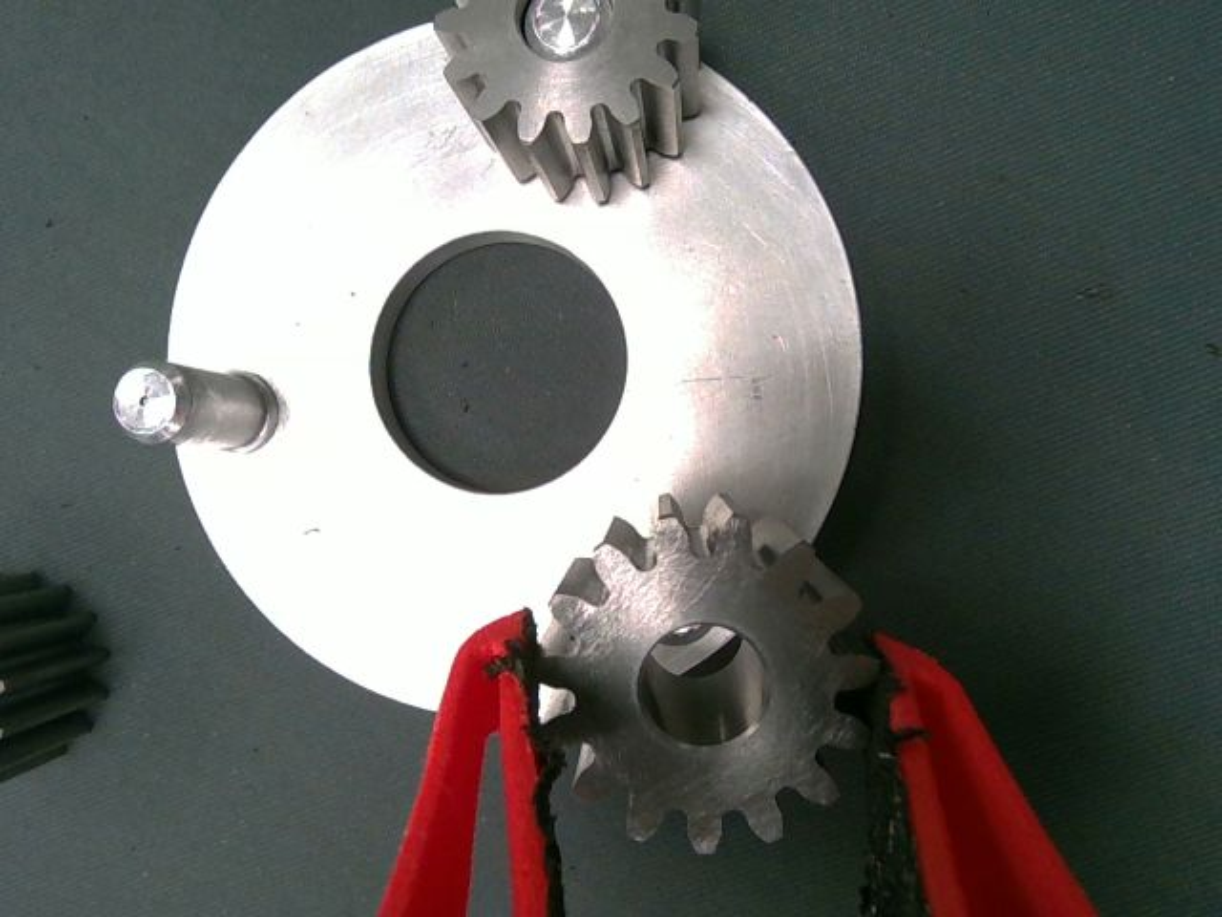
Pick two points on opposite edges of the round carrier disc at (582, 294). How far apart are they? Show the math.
True size ≈ 13.3 cm
Edges: (185, 477), (815, 187)
Apparent size = sqrt((815 - 185)^2 + (477 - 187)^2) = 694 px
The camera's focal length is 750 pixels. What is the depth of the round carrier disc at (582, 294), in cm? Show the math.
Distance from the camera = focal length * true size / apparent size = 750 * 13.3 / 694 = 14.4 cm
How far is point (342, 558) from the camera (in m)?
0.142
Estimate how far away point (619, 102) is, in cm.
11.2
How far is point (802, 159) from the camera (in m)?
0.140
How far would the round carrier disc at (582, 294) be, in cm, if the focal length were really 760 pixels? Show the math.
Distance from the camera = focal length * true size / apparent size = 760 * 13.3 / 694 = 14.6 cm
